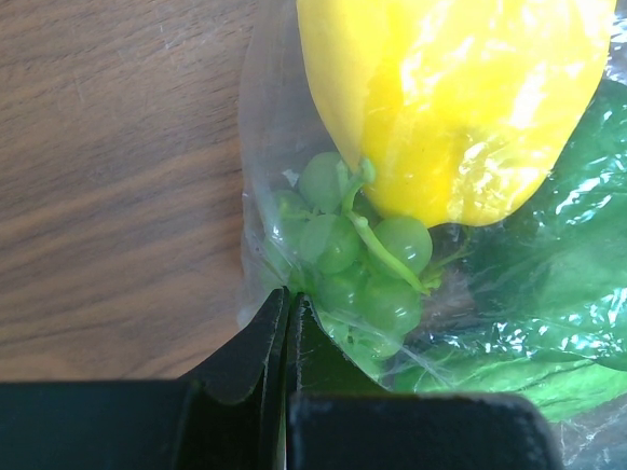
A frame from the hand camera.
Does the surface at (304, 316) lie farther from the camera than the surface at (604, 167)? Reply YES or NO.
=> NO
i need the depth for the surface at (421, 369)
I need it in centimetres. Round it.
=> 17
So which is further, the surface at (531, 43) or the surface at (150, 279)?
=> surface at (150, 279)
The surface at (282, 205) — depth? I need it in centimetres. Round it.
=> 15
